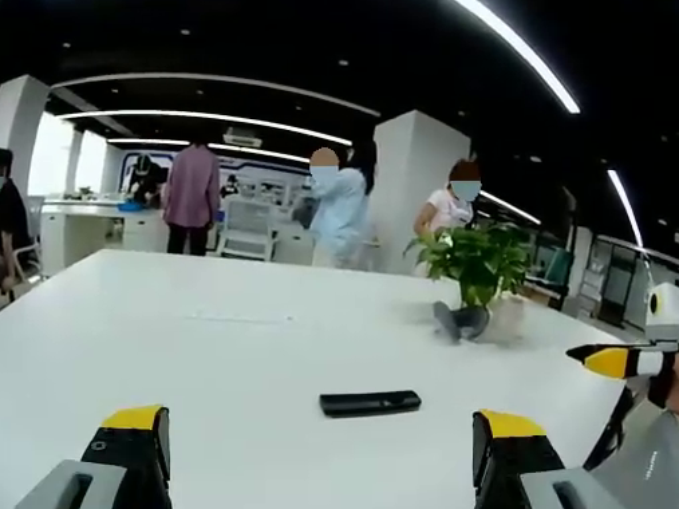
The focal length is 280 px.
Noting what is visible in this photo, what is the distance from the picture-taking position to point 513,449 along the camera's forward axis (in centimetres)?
6.1

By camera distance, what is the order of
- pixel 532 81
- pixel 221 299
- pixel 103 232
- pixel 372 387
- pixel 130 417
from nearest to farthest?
pixel 130 417
pixel 372 387
pixel 221 299
pixel 532 81
pixel 103 232

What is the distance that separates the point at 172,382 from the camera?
30.9 centimetres

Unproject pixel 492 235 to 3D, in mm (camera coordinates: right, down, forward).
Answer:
(449, -61, 746)

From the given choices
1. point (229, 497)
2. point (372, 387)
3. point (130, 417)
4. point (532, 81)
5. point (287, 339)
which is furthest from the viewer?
point (532, 81)

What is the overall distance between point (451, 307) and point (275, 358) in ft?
2.42

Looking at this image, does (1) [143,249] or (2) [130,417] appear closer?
(2) [130,417]

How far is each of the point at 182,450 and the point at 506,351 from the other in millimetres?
738

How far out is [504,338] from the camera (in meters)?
0.70

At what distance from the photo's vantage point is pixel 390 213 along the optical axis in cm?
289.2

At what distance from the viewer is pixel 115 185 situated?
11.435 ft

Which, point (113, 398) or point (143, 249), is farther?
point (143, 249)

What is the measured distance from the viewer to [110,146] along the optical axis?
10.627 ft

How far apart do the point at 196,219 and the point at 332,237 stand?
3.459 ft

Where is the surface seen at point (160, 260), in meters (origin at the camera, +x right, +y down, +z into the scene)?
(-0.631, 0.015, 0.856)

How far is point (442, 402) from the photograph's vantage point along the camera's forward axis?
1.278 feet

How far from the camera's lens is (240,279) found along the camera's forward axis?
2.756ft

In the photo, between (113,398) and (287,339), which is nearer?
(113,398)

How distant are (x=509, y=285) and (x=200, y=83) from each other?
11.225 ft

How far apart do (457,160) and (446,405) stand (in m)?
3.02

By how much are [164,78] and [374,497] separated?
3.58 metres

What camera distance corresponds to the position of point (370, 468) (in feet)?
0.80

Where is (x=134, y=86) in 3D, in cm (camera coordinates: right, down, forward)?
(-241.8, -208.7, 228.9)
